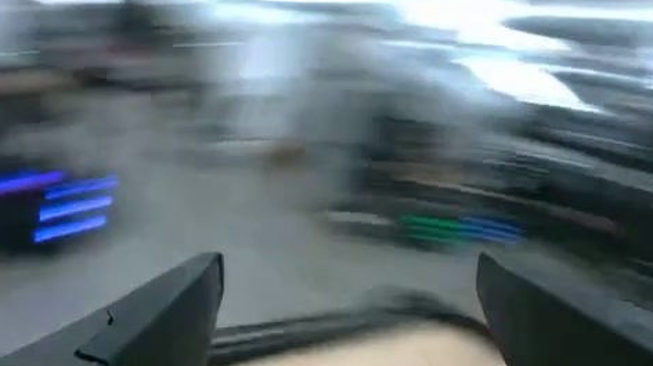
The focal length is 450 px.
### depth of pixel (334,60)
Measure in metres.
4.128

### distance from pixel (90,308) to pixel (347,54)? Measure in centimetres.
300.9

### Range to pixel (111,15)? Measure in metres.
2.788

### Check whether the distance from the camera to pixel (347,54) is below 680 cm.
Yes

